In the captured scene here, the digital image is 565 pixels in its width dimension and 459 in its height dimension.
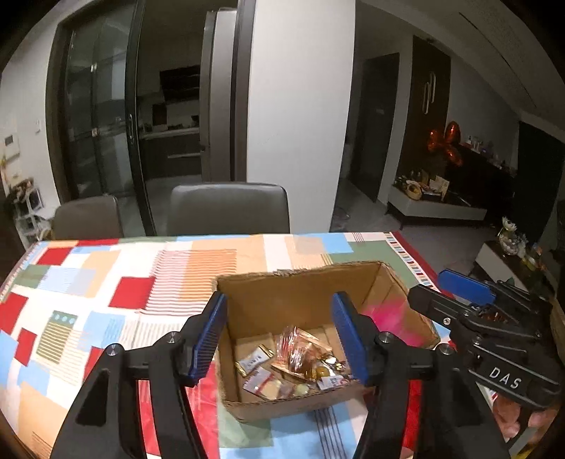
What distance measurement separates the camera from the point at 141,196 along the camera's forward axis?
50.88 inches

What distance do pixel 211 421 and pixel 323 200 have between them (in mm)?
1401

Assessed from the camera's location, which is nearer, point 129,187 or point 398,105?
point 129,187

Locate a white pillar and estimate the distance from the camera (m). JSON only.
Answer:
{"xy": [300, 106], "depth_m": 1.064}

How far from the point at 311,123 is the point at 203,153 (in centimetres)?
77.0

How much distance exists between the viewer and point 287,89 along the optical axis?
0.998 meters

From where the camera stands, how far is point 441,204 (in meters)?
2.039

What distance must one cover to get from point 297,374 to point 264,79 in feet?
4.177

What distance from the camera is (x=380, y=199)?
2.616 meters

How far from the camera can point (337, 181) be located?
1.378m

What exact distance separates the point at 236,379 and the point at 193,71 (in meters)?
3.611

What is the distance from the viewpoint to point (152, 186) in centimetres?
279.5

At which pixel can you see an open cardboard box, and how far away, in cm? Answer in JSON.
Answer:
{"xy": [282, 286], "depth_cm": 26.8}

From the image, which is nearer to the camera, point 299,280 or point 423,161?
point 299,280

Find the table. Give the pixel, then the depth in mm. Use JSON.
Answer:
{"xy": [105, 282], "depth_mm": 392}

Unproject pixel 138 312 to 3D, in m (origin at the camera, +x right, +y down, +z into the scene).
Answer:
(-0.281, 0.143, 0.348)

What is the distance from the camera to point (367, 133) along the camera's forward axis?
9.037 feet

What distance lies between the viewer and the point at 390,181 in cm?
237.3

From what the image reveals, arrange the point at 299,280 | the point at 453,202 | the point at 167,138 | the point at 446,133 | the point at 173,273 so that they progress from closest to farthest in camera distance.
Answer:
the point at 299,280 < the point at 173,273 < the point at 446,133 < the point at 453,202 < the point at 167,138

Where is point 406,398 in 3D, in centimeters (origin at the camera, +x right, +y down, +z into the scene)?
(3.9, 4.9, 4.5)
